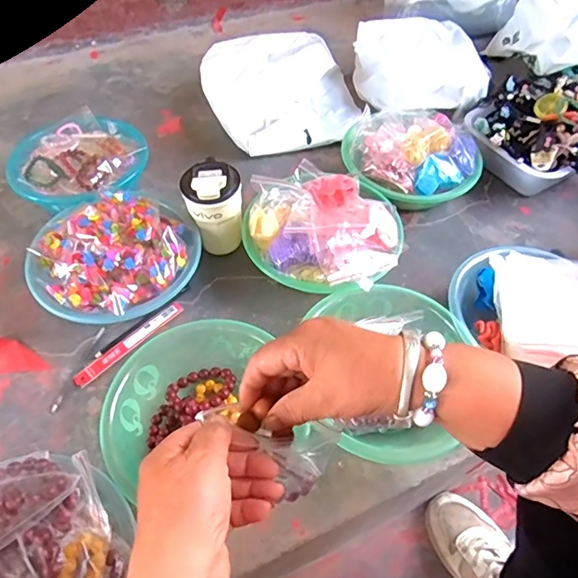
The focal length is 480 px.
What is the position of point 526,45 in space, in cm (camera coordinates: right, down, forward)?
(53.9, -55.2, 108.9)

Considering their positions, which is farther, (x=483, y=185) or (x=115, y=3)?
(x=115, y=3)

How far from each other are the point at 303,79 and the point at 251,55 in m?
0.119

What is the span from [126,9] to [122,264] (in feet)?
2.817

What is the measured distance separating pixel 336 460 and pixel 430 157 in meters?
0.498

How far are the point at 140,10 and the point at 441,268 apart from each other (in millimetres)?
990

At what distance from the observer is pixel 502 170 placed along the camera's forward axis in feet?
2.898

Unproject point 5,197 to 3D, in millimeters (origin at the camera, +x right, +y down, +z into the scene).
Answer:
(-507, -164, 860)

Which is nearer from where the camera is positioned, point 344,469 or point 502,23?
point 344,469

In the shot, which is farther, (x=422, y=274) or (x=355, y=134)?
(x=355, y=134)

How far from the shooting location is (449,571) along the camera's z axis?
0.689m

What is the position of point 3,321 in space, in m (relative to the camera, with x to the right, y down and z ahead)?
(-0.421, 0.048, 0.710)

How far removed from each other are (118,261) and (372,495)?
1.440 feet

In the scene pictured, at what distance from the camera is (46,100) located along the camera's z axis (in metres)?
1.054

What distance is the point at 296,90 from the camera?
100.2 centimetres

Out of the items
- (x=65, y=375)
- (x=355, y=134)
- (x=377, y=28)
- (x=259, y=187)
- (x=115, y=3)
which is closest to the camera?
(x=65, y=375)

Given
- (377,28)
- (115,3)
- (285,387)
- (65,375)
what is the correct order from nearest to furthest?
(285,387)
(65,375)
(377,28)
(115,3)

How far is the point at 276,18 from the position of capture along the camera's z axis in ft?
4.227

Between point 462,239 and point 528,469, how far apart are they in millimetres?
576

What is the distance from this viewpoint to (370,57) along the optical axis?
1.016m

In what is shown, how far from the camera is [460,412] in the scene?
0.933ft

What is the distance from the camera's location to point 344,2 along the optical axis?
4.589 ft

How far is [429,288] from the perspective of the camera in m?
0.758
